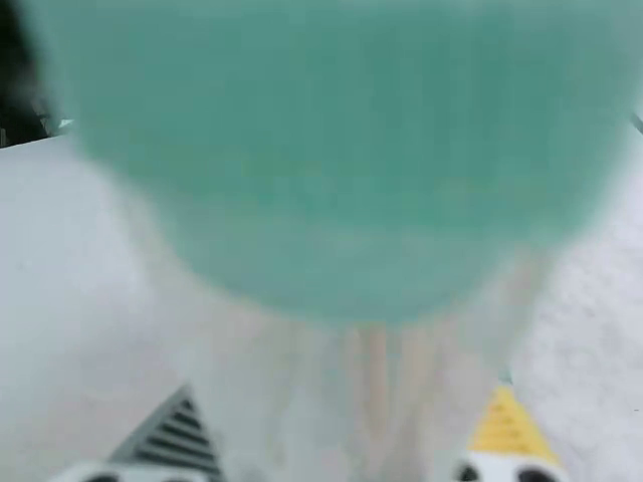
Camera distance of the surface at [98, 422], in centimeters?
Roughly 22.8cm
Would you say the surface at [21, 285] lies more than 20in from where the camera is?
No
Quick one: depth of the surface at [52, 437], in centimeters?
Roughly 22.3cm
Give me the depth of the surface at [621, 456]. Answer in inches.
Roughly 8.2in
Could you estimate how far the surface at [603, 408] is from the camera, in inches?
Roughly 8.9in
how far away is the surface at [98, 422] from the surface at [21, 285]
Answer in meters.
Roughly 0.121m
